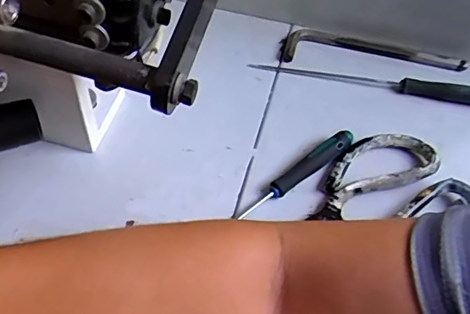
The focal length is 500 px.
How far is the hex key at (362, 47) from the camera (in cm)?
49.1
